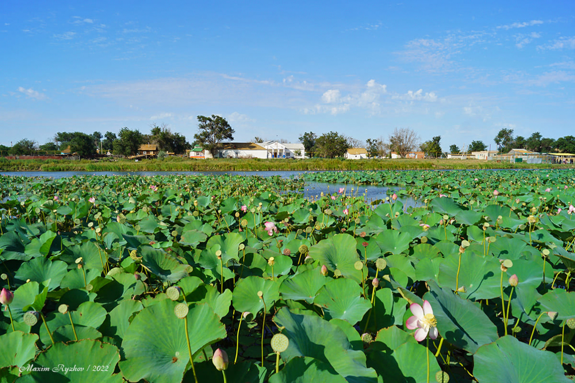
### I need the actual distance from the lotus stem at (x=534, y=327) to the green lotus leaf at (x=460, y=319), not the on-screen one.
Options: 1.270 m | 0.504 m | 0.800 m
0.504 m

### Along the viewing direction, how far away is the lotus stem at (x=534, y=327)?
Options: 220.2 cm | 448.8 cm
220.2 cm

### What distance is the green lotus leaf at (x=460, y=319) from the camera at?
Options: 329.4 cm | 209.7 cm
209.7 cm

